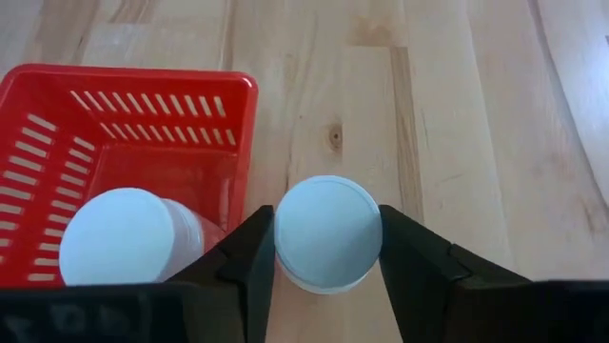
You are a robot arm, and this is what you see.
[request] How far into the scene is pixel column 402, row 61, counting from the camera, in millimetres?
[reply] Somewhere near 203 mm.
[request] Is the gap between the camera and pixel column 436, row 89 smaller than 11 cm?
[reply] no
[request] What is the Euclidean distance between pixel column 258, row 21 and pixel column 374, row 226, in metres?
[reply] The distance is about 0.179 m.
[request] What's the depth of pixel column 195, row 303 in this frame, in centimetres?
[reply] I'd estimate 4.0 cm.
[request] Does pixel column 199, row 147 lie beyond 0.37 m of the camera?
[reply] no
